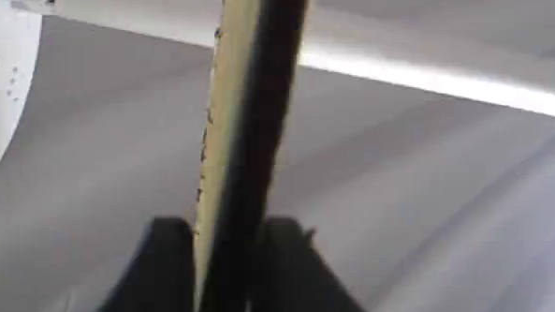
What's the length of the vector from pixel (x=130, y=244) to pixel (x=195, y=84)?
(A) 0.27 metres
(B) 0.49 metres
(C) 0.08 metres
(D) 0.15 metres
(A) 0.27 metres

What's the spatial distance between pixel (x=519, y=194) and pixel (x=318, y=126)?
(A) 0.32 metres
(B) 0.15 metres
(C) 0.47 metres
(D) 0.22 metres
(A) 0.32 metres

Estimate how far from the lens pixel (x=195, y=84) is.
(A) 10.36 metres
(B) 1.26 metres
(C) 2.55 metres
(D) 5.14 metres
(B) 1.26 metres

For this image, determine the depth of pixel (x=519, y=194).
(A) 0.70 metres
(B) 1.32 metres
(B) 1.32 metres

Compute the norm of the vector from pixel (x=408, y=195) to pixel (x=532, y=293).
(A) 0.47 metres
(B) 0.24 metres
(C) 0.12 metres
(B) 0.24 metres

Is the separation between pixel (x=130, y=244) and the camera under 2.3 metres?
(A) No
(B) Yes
(B) Yes

